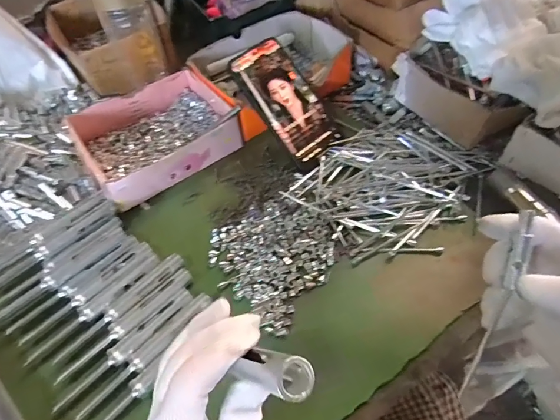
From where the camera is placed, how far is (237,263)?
1.332 ft

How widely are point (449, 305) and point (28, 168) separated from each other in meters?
0.502

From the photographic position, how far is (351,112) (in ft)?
1.752

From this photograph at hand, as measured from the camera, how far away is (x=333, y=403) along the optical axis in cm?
32.8

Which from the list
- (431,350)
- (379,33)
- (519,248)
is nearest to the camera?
(519,248)

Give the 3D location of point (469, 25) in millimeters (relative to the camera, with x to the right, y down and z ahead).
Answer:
(219, -213, 452)

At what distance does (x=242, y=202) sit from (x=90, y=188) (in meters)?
0.194

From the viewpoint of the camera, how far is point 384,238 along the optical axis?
1.328ft

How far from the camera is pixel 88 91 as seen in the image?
56.7 cm

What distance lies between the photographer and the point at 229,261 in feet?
1.338

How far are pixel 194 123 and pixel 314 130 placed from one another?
15.9 cm

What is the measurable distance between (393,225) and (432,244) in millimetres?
43

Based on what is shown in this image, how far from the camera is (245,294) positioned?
384 millimetres

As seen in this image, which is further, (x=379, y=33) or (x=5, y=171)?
(x=379, y=33)

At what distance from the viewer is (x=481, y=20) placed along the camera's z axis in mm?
455

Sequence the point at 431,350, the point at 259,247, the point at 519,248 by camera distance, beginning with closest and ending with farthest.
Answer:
1. the point at 519,248
2. the point at 431,350
3. the point at 259,247

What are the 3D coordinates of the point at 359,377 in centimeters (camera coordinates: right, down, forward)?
(6.9, 14.6, 33.7)

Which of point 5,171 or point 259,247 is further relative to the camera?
point 5,171

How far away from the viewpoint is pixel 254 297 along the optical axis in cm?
38.1

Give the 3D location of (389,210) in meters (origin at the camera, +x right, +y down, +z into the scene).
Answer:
(0.118, 0.000, 0.419)

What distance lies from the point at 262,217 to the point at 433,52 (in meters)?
0.293

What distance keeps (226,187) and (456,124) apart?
0.284 metres

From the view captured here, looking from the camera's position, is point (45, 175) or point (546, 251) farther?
point (45, 175)
